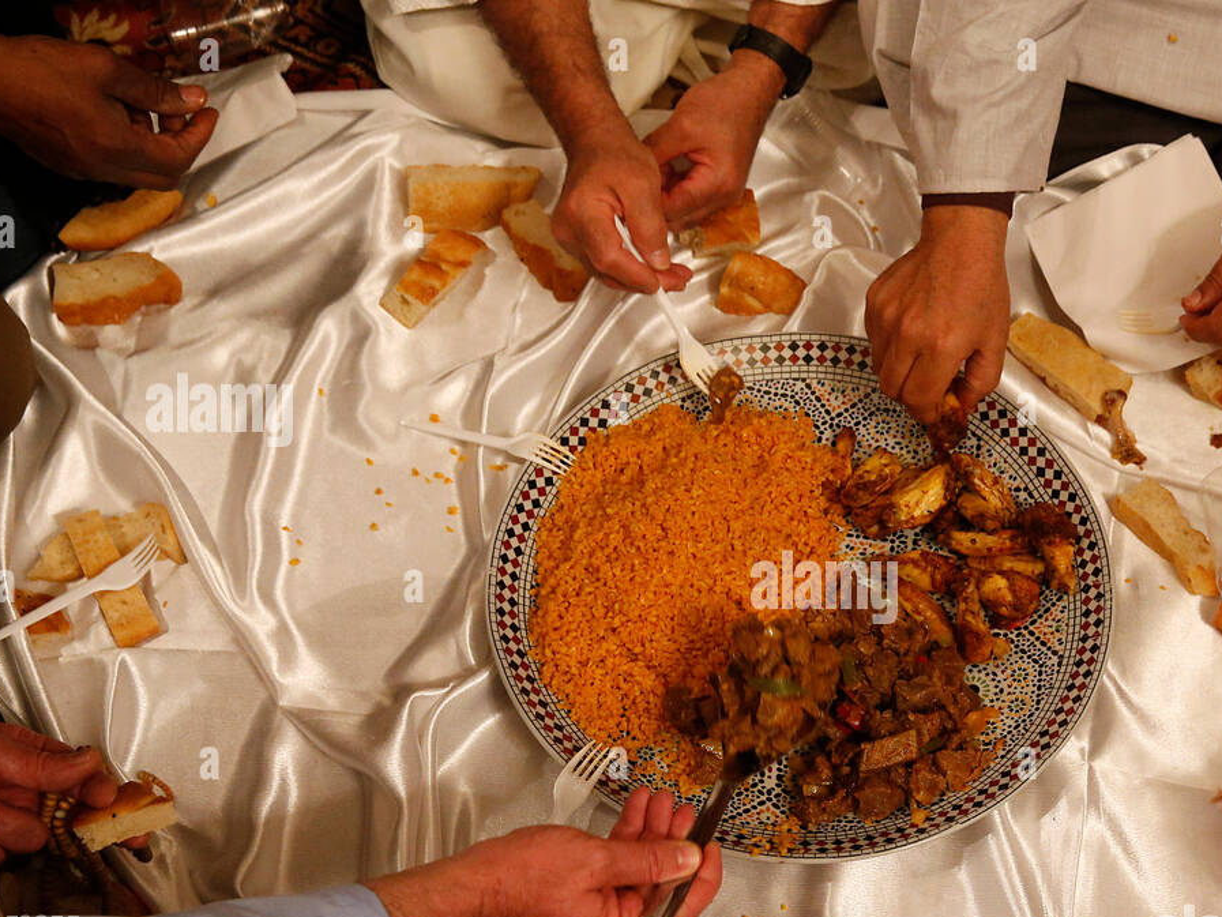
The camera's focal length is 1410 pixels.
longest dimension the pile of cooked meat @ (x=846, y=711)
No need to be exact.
About 20 cm.
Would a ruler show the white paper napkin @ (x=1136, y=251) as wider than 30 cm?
Nope.
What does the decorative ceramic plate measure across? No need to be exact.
My estimate is 40 cm.
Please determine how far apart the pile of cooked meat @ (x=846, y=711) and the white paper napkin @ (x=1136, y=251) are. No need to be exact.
~44 cm
